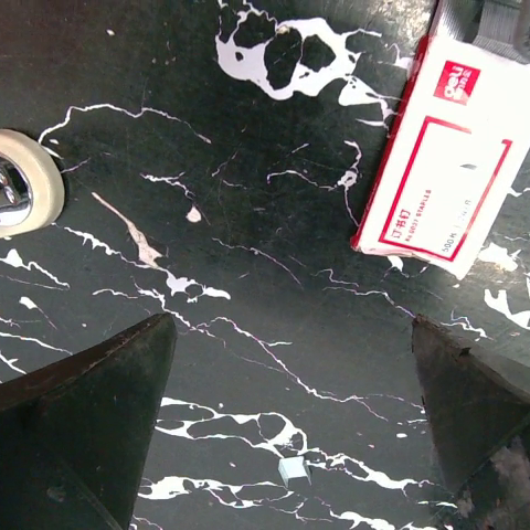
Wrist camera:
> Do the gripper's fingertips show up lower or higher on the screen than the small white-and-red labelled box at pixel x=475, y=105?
lower
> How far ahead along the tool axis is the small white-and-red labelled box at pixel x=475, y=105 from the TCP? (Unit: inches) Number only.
1.3
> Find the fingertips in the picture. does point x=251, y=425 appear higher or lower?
lower
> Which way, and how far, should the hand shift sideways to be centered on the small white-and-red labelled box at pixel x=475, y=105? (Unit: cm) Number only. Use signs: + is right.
+5.3
